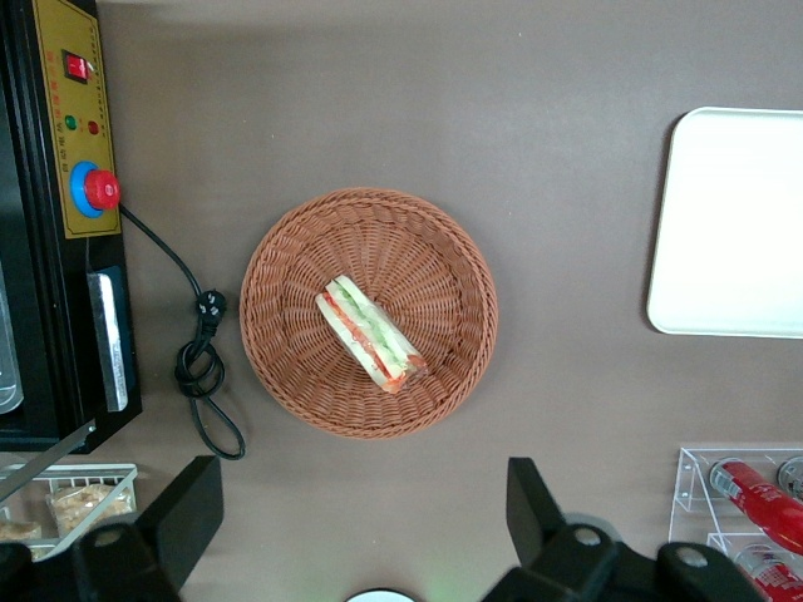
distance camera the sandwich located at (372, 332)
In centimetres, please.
51.9 cm
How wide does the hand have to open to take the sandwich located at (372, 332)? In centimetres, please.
5.4 cm
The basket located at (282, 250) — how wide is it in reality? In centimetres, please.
29.1 cm
